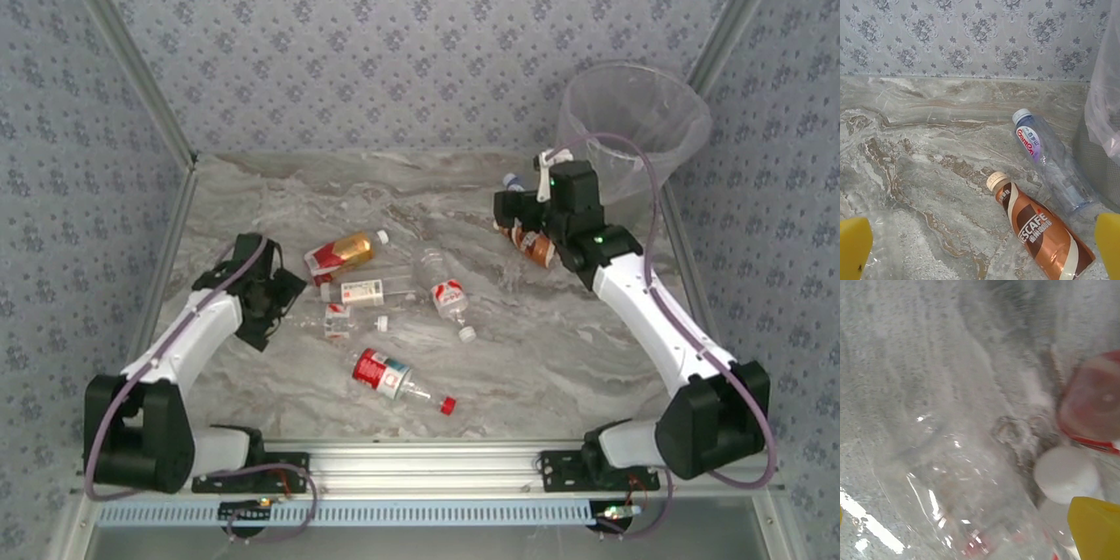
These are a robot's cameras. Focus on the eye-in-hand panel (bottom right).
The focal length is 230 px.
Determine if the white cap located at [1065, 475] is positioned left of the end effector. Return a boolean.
False
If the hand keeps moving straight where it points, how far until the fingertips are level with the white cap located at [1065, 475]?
About 5.6 centimeters, forward only.
